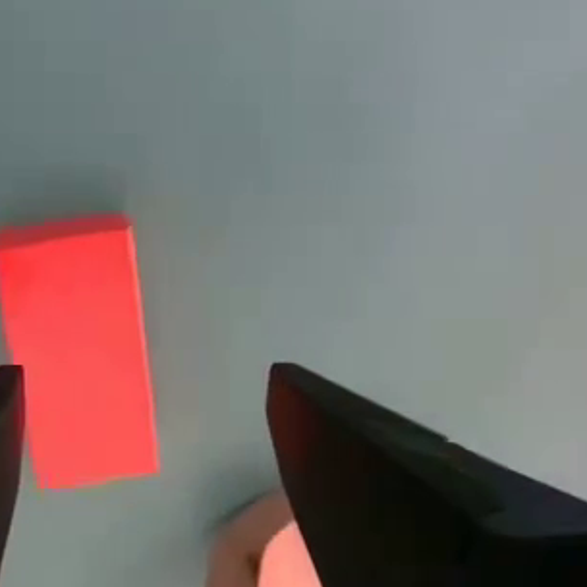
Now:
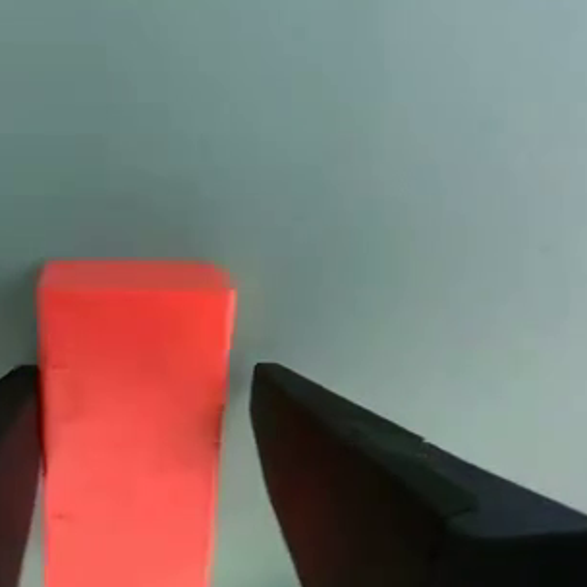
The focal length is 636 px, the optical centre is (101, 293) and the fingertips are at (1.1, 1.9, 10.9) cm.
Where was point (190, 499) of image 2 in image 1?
[132, 394]
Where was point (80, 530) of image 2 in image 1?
[50, 425]
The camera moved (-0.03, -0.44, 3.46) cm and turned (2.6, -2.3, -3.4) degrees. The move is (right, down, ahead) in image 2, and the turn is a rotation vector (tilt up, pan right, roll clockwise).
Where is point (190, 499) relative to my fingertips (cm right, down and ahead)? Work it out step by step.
Match in image 1: (132, 394)
Lens distortion: small
Corrected for the turn = (132, 394) rotated by (-2.6, 2.3, 3.4) degrees = (151, 427)
Parallax in y = 427 - 499 = -72 px
Pixels from centre = 427 - 293 = 134 px
Depth = (focal length * move down - pixels from centre * move ahead) / parallax = (636 * (-0.44) - 134 * 3.46) / (-72) = (-279.84 - 463.64) / (-72) = -743.48 / (-72) = 10.3 cm
Right of the camera = (x - centre x) * depth / focal length = (190 - 101) * 10.3 / 636 = 1.4 cm
Down from the camera = (y - centre y) * depth / focal length = (499 - 293) * 10.3 / 636 = 3.3 cm
From the fingertips = (right, down, depth) - fingertips = (1.4, 3.3, 10.3) - (1.1, 1.9, 10.9) = (0.3, 1.4, -0.6) cm
Between the fingers? maybe
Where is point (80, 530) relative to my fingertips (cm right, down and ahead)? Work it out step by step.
Match in image 1: (50, 425)
Lens distortion: small
Corrected for the turn = (50, 425) rotated by (-2.6, 2.3, 3.4) degrees = (67, 452)
Parallax in y = 452 - 530 = -78 px
Pixels from centre = 452 - 293 = 159 px
Depth = (focal length * move down - pixels from centre * move ahead) / parallax = (636 * (-0.44) - 159 * 3.46) / (-78) = (-279.84 - 550.14) / (-78) = -829.98 / (-78) = 10.6 cm
Right of the camera = (x - centre x) * depth / focal length = (80 - 101) * 10.6 / 636 = -0.3 cm
Down from the camera = (y - centre y) * depth / focal length = (530 - 293) * 10.6 / 636 = 3.9 cm
From the fingertips = (right, down, depth) - fingertips = (-0.3, 3.9, 10.6) - (1.1, 1.9, 10.9) = (-1.4, 2.0, -0.3) cm
Between the fingers? no
